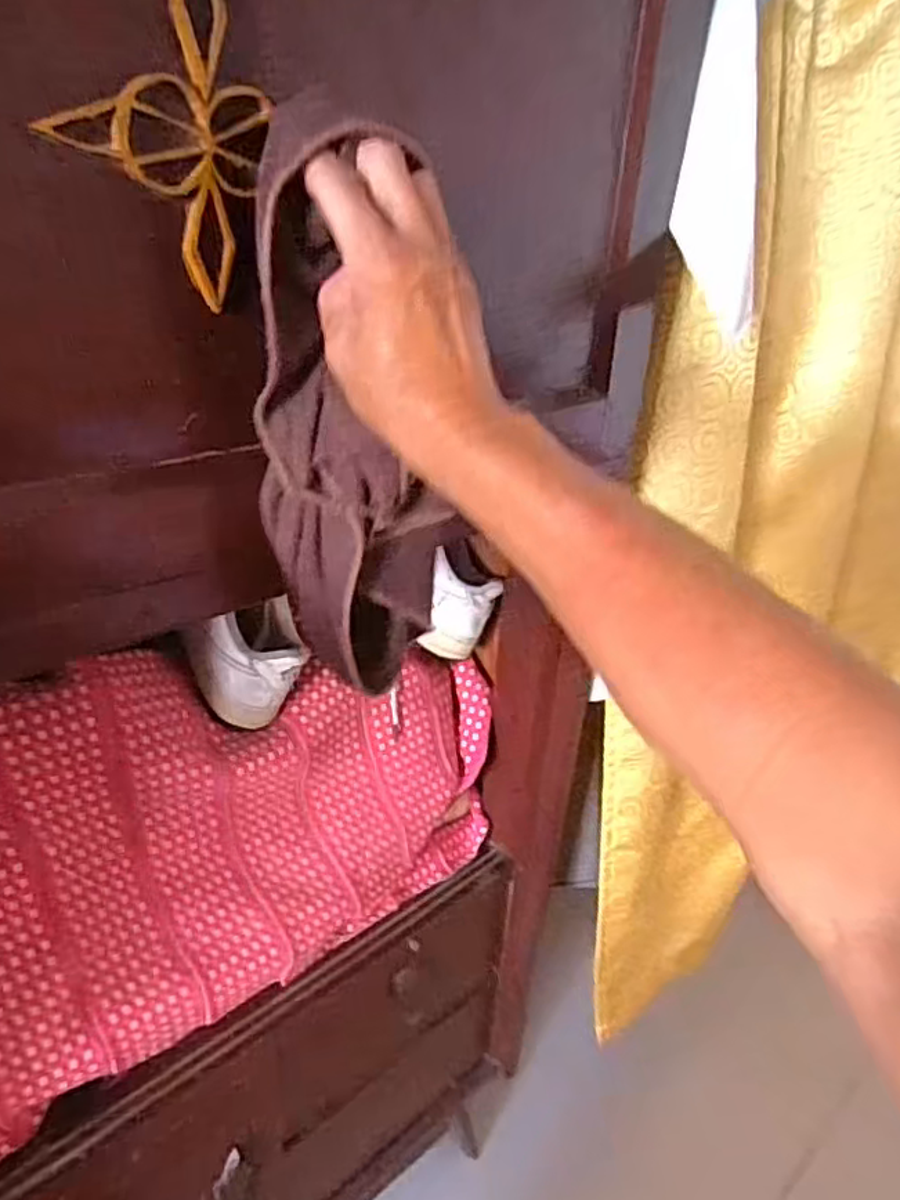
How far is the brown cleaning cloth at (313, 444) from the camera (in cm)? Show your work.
Endpoints: (321, 94), (377, 694)
Real span ≈ 29.5 cm
Span in pixels = √((377 − 321)² + (694 − 94)²) = 603 px
Focal length ≈ 780 px
Distance from the camera = focal length × real span ÷ span in pixels = 780 × 29.5 ÷ 603 = 38.2 cm
